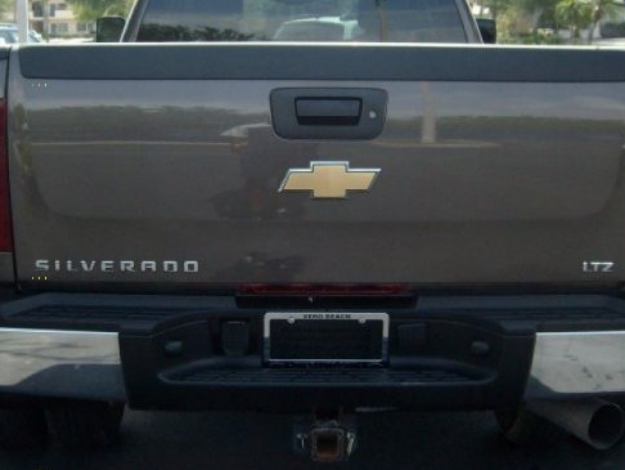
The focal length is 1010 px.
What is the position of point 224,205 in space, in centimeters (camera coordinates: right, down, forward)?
(-26, -9, 298)

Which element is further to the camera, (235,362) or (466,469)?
(466,469)

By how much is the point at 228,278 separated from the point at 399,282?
518mm

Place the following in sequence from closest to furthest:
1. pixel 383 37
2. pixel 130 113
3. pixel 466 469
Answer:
pixel 130 113
pixel 466 469
pixel 383 37

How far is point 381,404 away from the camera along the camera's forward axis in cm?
305

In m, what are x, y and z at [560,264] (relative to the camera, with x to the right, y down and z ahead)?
(0.75, 0.09, 3.08)

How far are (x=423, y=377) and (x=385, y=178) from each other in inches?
24.2

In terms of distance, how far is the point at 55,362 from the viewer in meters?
2.99

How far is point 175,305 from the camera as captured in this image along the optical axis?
304cm

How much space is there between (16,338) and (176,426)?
1.56 metres

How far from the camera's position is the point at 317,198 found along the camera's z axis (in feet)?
9.79

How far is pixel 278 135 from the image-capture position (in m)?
2.94

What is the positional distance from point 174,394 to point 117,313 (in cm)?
30

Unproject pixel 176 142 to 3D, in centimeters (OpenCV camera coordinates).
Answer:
(-40, -27, 295)

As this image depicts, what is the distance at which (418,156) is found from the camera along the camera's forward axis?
9.76 ft

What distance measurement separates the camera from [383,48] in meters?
2.99

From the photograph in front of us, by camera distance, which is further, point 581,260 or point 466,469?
point 466,469

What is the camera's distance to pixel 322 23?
501 centimetres

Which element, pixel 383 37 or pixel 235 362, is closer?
pixel 235 362

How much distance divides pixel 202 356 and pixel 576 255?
1170 mm

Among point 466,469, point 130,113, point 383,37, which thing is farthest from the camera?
point 383,37

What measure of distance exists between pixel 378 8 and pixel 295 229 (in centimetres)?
248

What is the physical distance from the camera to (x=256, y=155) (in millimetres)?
2950
